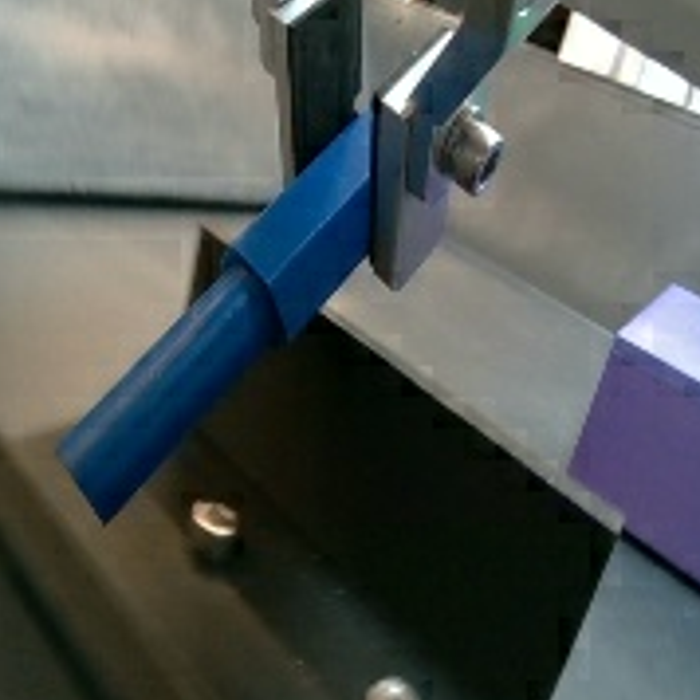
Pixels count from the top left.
Estimate the distance that separates the spot at pixel <29, 407> and the fixture near <383, 560>. In millimetres, please.
Answer:
104 mm
Check: the spot at pixel <131, 450> nearer than 69 mm to camera?
Answer:
no
Which is closest to the camera between the fixture near <383, 560> and the spot at pixel <29, 407>?
Answer:
the fixture near <383, 560>
From where the camera is, is the spot at pixel <151, 580> the more distant one compared to the spot at pixel <119, 139>?
Answer:
no
depth from camera for the spot at pixel <615, 233>
In millimetres, please.
Answer:
511 mm
Need depth of the spot at pixel <316, 194> from the camera. In millimetres, please.
Answer:
132 mm
230 mm — is the spot at pixel <292, 241> closer than that to the camera?
Answer:
yes
How distant is the spot at pixel <316, 194> from the spot at pixel <131, 450>? In millimetres, please.
Answer:
55 mm
